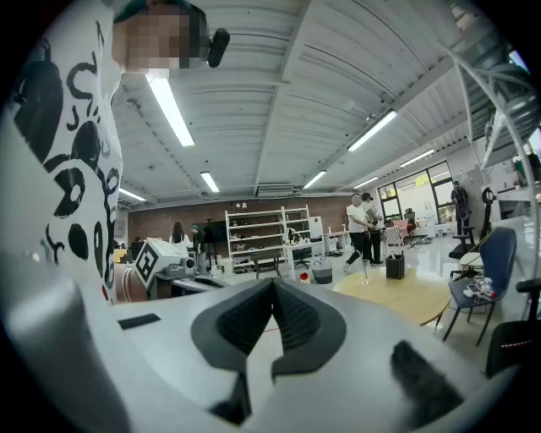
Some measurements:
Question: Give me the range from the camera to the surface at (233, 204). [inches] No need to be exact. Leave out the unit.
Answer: 178

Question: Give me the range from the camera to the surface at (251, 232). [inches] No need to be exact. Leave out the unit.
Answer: 185

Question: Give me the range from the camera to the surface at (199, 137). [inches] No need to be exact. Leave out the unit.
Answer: 79

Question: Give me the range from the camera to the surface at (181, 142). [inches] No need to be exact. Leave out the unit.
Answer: 60

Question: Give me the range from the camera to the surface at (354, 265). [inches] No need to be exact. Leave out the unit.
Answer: 117

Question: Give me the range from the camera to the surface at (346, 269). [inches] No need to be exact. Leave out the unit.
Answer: 104

